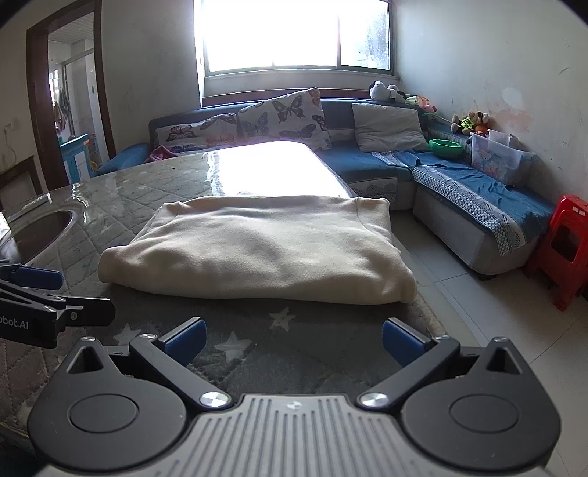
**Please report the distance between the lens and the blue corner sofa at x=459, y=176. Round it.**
134 cm

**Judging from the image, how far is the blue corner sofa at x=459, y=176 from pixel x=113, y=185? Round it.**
165 cm

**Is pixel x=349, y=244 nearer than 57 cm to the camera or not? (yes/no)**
yes

